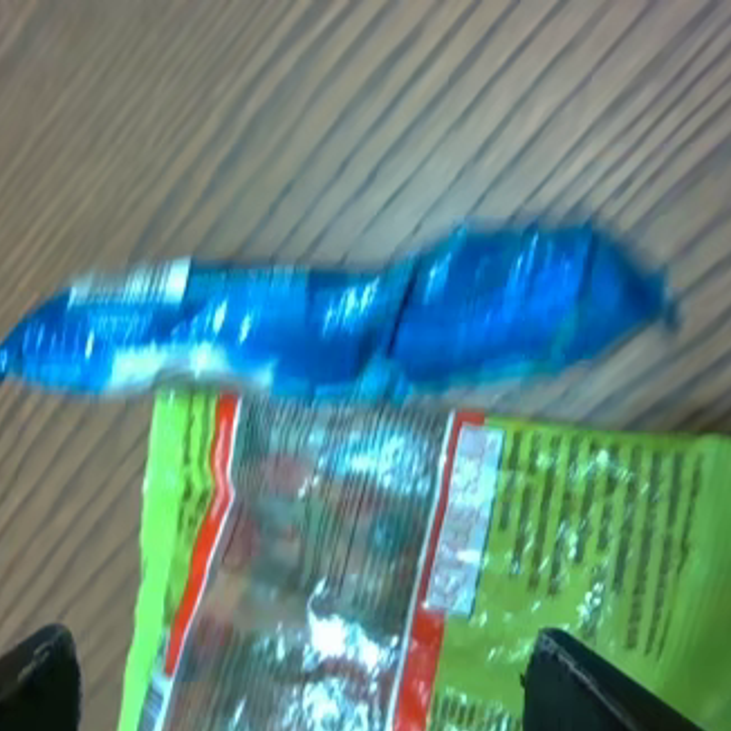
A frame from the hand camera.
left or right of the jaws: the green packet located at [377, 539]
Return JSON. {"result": "right"}
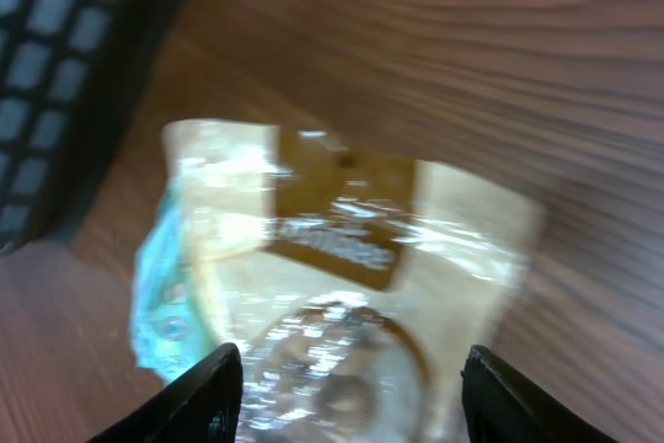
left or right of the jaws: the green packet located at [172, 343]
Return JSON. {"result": "left"}
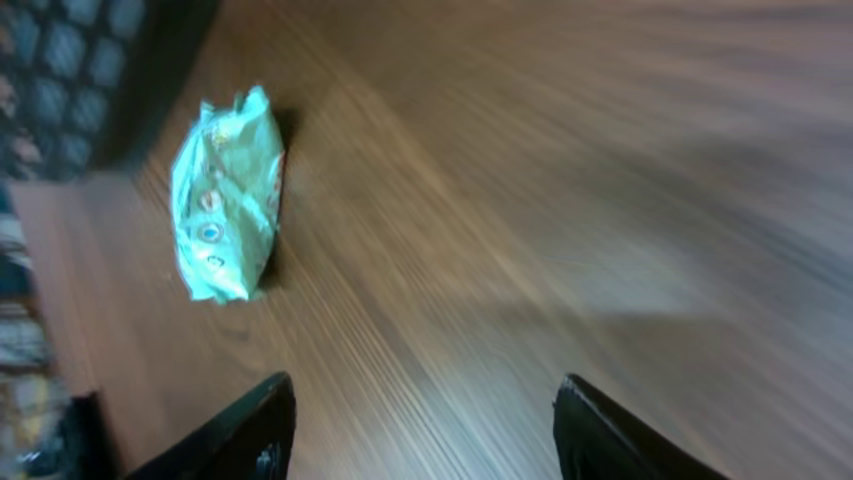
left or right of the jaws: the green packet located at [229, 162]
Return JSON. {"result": "left"}
